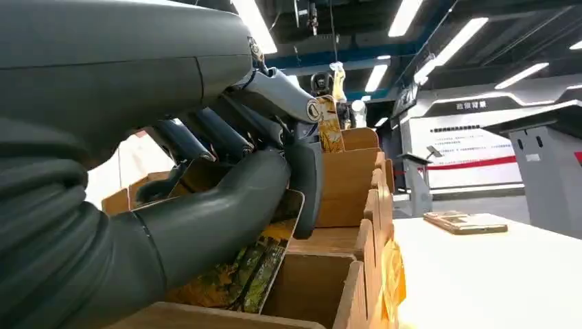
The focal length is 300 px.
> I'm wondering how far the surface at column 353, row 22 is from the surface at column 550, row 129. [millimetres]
Just about 2584 millimetres.
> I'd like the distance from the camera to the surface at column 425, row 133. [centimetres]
Roughly 570.7 centimetres from the viewpoint.
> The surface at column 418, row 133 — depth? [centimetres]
572.1 centimetres.
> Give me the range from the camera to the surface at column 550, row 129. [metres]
The camera is 1.162 metres from the surface at column 550, row 129.
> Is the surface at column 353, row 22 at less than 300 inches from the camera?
yes
